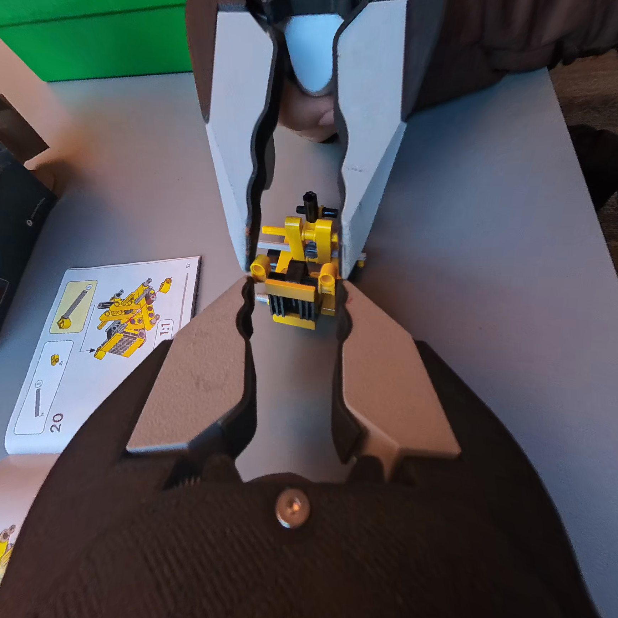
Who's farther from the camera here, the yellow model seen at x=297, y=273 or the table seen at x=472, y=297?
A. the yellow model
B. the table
B
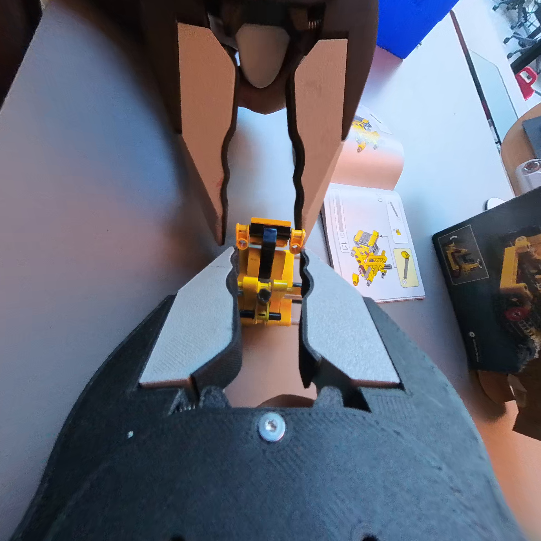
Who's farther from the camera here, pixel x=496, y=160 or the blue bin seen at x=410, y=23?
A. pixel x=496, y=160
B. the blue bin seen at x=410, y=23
A
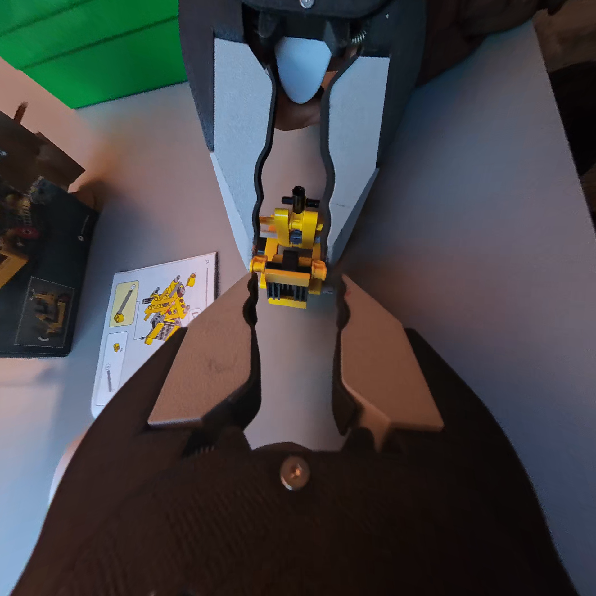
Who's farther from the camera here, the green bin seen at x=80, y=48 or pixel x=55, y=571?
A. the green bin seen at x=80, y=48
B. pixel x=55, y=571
A
